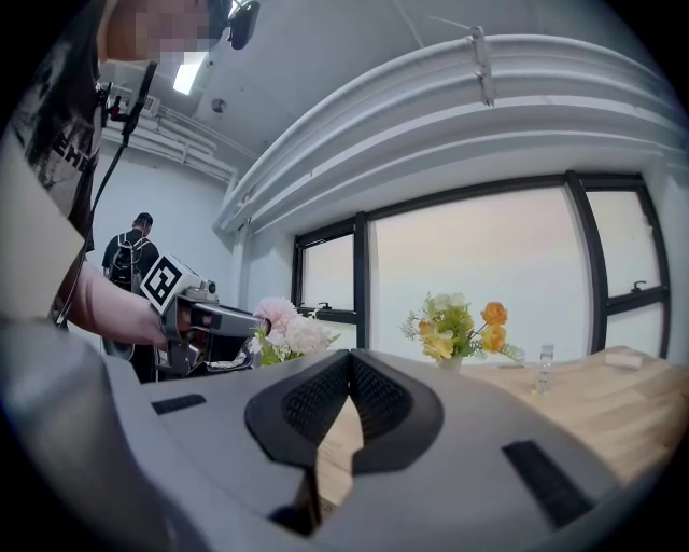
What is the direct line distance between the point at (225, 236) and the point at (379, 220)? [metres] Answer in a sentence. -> The distance of the point at (225, 236) from the point at (379, 220) is about 2.208 metres.
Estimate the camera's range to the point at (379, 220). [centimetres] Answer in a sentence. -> In this image, the depth of the point at (379, 220) is roughly 132.1 centimetres.
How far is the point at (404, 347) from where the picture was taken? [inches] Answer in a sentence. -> From the lens, the point at (404, 347) is about 43.4 inches away.
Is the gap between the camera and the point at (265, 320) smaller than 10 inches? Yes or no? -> yes
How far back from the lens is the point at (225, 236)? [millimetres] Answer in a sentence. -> Relative to the camera, the point at (225, 236) sits at a depth of 2070 millimetres.
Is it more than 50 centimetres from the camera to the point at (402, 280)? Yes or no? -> yes
